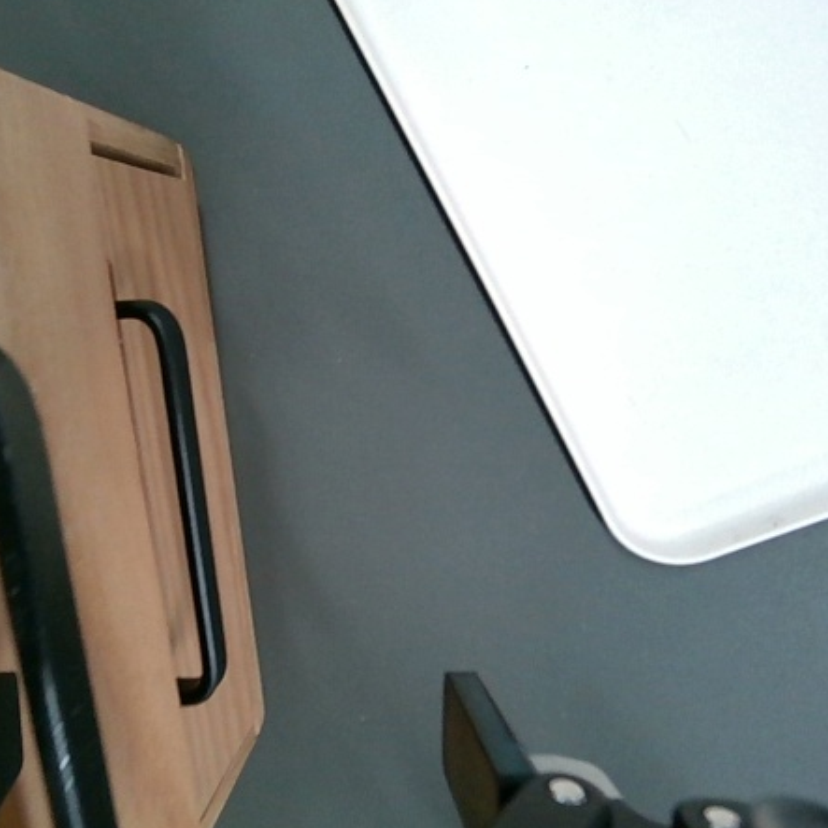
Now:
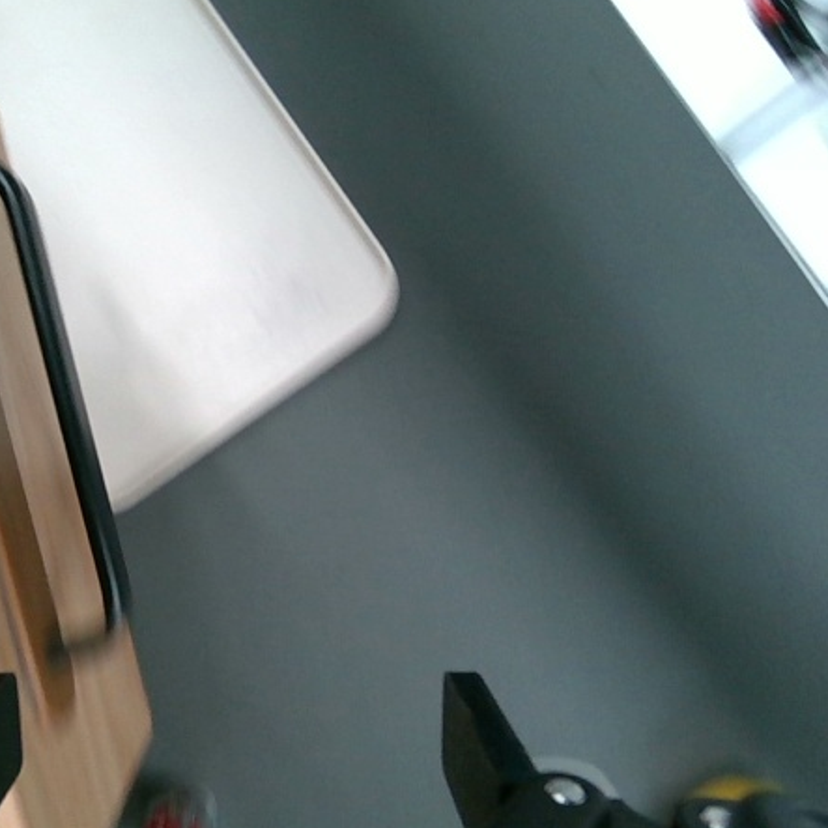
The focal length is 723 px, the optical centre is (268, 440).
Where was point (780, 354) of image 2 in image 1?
out of view
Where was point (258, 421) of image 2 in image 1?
out of view
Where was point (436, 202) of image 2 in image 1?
out of view
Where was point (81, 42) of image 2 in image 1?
out of view
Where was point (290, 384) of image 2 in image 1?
out of view
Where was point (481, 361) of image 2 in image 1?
out of view
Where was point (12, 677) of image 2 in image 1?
on the gripper
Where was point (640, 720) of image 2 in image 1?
out of view
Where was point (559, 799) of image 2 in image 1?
on the gripper
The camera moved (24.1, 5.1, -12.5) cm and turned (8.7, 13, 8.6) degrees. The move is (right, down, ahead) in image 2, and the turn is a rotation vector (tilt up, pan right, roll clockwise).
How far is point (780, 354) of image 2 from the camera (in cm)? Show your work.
Same point in image 1: out of view, so can't triangulate
Estimated depth ≈ 48.0 cm
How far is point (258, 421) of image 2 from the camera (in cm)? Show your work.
Same point in image 1: out of view, so can't triangulate
Estimated depth ≈ 50.3 cm
